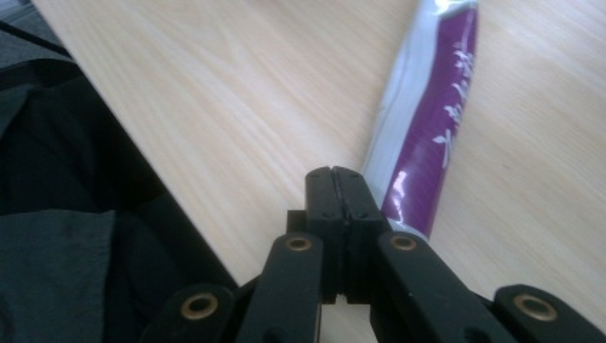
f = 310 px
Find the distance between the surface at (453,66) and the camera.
Roughly 14.4cm
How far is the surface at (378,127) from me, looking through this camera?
Roughly 14.3cm
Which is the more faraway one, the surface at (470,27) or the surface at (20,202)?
The surface at (20,202)
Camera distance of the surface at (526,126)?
Roughly 14.9cm
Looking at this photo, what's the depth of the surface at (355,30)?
Roughly 17.1cm
